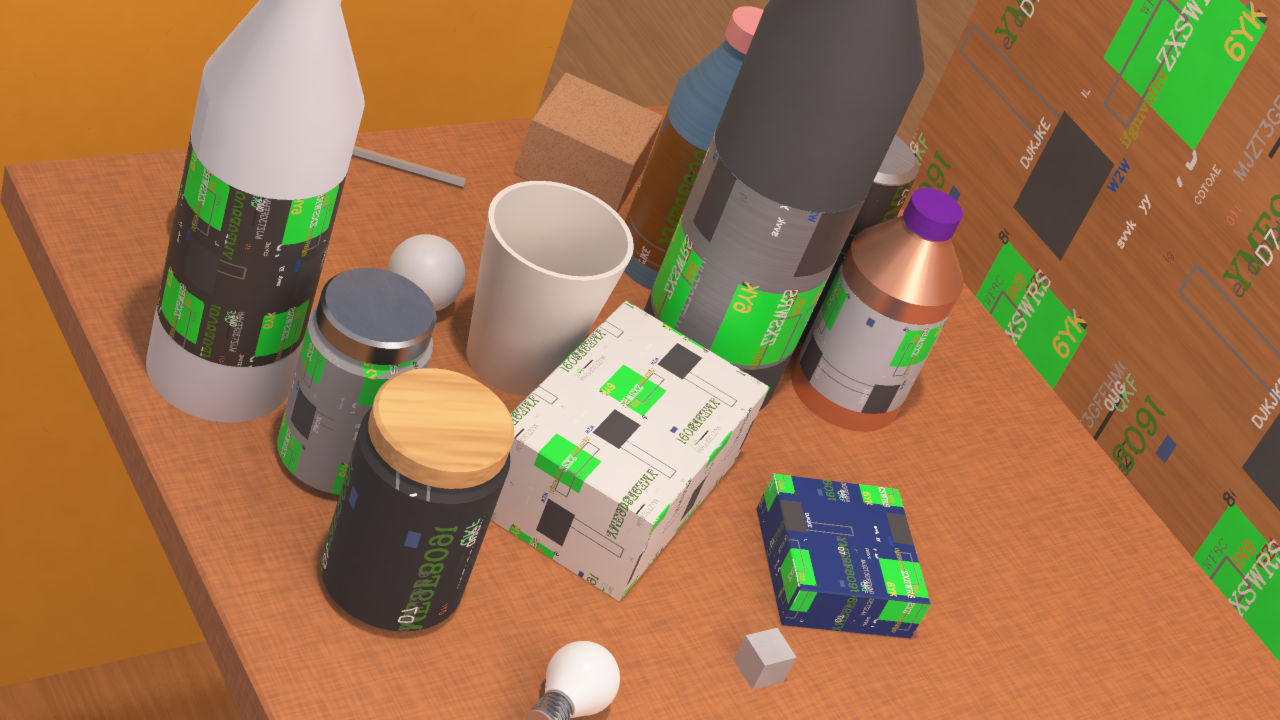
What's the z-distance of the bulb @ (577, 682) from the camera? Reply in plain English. Relative to the camera, the bulb @ (577, 682) sits at a depth of 987 mm.
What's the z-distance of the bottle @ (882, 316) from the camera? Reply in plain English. Relative to the camera, the bottle @ (882, 316) sits at a depth of 1170 mm.
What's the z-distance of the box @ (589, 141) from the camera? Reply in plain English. Relative to the camera, the box @ (589, 141) sits at a depth of 1280 mm.
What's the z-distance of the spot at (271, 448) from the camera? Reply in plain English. Relative to the camera, the spot at (271, 448) sits at a depth of 1079 mm.
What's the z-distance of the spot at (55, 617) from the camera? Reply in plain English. Relative to the camera, the spot at (55, 617) sits at a depth of 1985 mm.
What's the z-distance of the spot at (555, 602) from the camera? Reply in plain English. Relative to the camera, the spot at (555, 602) sits at a depth of 1060 mm.
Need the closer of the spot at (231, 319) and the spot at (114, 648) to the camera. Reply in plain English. Between the spot at (114, 648) and the spot at (231, 319), the nearer to the camera turns out to be the spot at (231, 319).
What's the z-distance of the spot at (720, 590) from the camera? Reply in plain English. Along the camera's viewing axis, the spot at (720, 590) is 1100 mm out.
